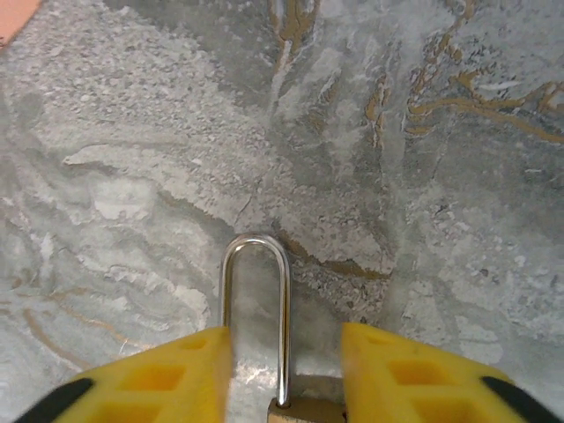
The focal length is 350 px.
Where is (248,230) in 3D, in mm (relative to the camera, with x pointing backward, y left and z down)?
(-114, 11, 6)

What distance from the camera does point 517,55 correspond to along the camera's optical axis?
0.317ft

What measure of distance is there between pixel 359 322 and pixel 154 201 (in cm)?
8.0

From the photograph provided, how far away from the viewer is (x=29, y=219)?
129mm

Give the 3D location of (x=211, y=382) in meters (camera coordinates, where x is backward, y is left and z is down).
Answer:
(-0.072, 0.015, 0.036)

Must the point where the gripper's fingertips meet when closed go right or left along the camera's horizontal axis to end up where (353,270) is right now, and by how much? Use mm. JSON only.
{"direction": "right", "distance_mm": 21}

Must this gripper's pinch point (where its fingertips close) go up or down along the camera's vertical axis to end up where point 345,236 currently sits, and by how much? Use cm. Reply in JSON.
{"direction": "up", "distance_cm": 2.8}

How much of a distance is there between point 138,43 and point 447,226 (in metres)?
0.12

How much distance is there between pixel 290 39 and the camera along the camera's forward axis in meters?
0.11

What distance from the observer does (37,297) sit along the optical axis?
0.426ft

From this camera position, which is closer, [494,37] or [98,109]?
[494,37]

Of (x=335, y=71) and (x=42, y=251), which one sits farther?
(x=42, y=251)

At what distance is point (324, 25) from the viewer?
10.6cm

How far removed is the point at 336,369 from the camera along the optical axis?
0.365ft

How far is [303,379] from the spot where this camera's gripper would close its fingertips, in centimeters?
2.8

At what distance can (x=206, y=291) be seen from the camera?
0.12 m

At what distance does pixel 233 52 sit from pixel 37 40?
7.5cm

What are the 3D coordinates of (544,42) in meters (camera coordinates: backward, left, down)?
(-0.095, -0.073, -0.047)

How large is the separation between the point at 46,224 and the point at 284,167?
0.303ft

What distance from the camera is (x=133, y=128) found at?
4.69 inches

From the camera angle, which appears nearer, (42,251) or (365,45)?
(365,45)

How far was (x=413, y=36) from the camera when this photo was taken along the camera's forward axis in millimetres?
101

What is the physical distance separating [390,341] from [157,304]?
0.08 meters

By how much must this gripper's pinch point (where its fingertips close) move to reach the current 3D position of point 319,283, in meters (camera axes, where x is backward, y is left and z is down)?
(-0.017, -0.011, -0.013)

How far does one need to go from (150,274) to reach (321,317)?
0.06 meters
